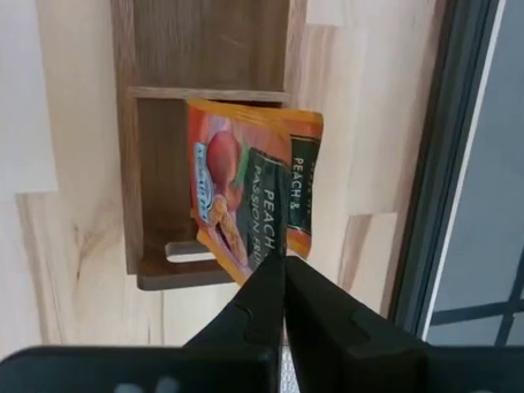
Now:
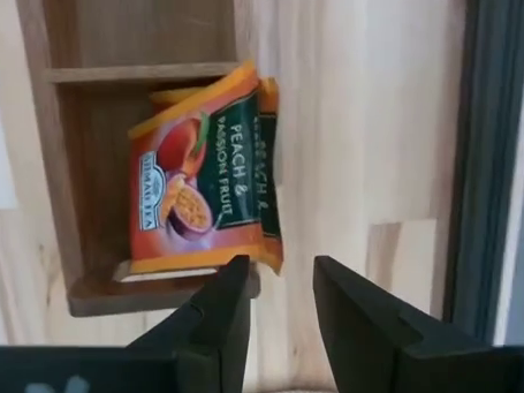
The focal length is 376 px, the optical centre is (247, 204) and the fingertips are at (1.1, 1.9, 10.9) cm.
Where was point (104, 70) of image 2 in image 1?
[177, 91]
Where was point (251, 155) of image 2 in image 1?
[305, 180]
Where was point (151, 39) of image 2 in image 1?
[195, 53]
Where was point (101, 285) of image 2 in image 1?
[161, 264]
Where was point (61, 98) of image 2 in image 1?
[137, 109]
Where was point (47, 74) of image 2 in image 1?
[131, 90]
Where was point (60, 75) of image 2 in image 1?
[140, 92]
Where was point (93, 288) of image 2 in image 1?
[155, 267]
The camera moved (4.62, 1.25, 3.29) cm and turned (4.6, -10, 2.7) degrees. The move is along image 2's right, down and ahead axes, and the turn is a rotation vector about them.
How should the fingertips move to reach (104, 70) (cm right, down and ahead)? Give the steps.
Same point in image 1: (177, 91)
Lens distortion: small
With the camera's turn undone = (177, 91) rotated by (-4.6, 10, -2.7) degrees = (240, 127)
Disparity in x = 240 - 104 = 136 px
Pixels from centre = 240 - 247 = -7 px
Depth = (focal length · move right - pixels from centre · move ahead) / disparity = (376 · 4.62 - (-7) · 3.29) / 136 = (1737.12 - (-23.03)) / 136 = 1760.15 / 136 = 12.9 cm
Right of the camera = (x - centre x) · depth / focal length = (104 - 247) · 12.9 / 376 = -4.9 cm
Down from the camera = (y - centre y) · depth / focal length = (70 - 204) · 12.9 / 376 = -4.6 cm
From the fingertips = (right, down, depth) - fingertips = (-4.9, -4.6, 12.9) - (1.1, 1.9, 10.9) = (-6.0, -6.5, 2.0) cm
Between the fingers? no
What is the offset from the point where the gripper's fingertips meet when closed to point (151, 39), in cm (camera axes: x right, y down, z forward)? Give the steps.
Same point in image 1: (195, 53)
Lens distortion: small
With the camera's turn undone = (195, 53) rotated by (-4.6, 10, -2.7) degrees = (255, 89)
Disparity in x = 255 - 151 = 104 px
Pixels from centre = 255 - 247 = 8 px
Depth = (focal length · move right - pixels from centre · move ahead) / disparity = (376 · 4.62 - 8 · 3.29) / 104 = (1737.12 - 26.32) / 104 = 1710.8 / 104 = 16.4 cm
Right of the camera = (x - centre x) · depth / focal length = (151 - 247) · 16.4 / 376 = -4.2 cm
Down from the camera = (y - centre y) · depth / focal length = (39 - 204) · 16.4 / 376 = -7.2 cm
From the fingertips = (right, down, depth) - fingertips = (-4.2, -7.2, 16.4) - (1.1, 1.9, 10.9) = (-5.3, -9.1, 5.5) cm
Between the fingers? no
